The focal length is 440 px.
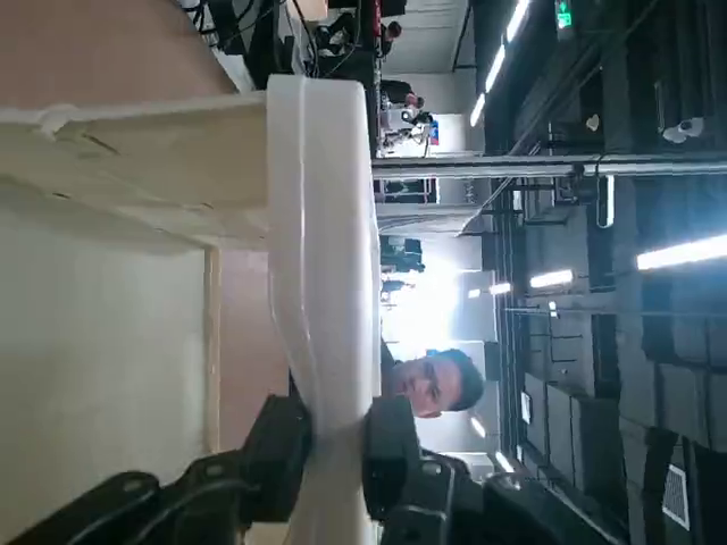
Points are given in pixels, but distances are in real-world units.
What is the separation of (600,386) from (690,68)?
304.9 centimetres

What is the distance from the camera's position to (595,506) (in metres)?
4.725

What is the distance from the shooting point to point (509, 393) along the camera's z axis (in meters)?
6.427

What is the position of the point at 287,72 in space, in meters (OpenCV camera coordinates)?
(-0.146, -0.380, 0.809)

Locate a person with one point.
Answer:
(437, 385)

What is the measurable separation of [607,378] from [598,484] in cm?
118.4

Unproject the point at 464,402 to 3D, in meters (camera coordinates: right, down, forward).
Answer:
(0.290, 0.374, 1.311)

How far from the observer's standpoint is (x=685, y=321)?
3.289m

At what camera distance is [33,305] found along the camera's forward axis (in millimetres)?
276

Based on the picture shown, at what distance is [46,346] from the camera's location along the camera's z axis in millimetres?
285

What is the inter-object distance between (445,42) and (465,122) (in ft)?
3.852

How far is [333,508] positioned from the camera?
124mm

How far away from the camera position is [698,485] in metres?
3.276

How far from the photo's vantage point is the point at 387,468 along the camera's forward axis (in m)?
0.106

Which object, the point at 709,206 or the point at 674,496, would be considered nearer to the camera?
the point at 709,206

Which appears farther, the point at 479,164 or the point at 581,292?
the point at 581,292

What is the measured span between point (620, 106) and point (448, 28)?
10.949ft

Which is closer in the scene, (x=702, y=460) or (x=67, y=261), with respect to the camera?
(x=67, y=261)
